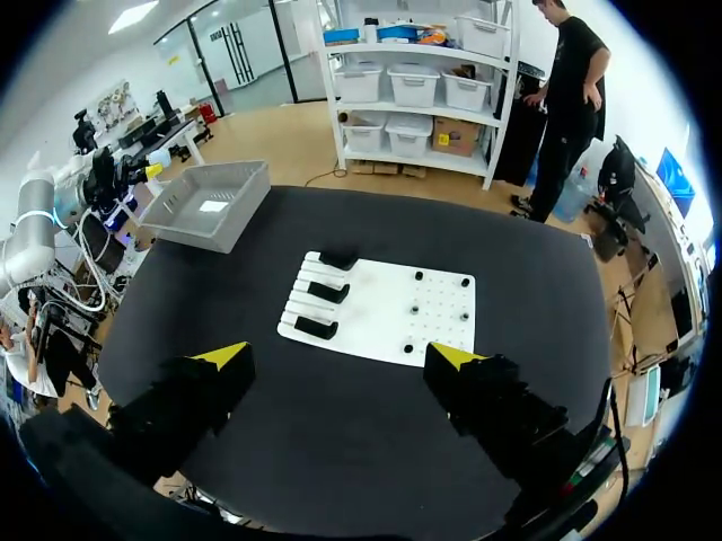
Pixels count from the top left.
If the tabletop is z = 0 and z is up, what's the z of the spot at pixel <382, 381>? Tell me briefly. Its height is 0.0 cm.
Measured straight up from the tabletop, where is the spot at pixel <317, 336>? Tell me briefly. It's 1.6 cm up.
